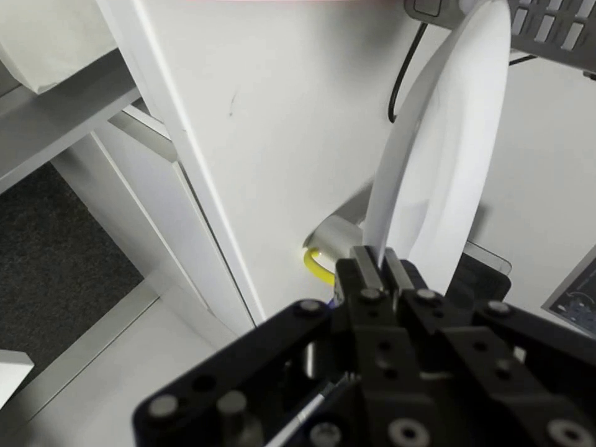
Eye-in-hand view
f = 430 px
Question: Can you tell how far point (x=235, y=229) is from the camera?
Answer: approx. 0.417 m

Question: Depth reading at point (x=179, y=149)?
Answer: approx. 0.344 m

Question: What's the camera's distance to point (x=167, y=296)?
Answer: approx. 1.422 m

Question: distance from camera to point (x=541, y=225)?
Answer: approx. 0.920 m

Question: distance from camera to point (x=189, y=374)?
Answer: approx. 0.091 m

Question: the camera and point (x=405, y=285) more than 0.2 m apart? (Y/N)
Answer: N

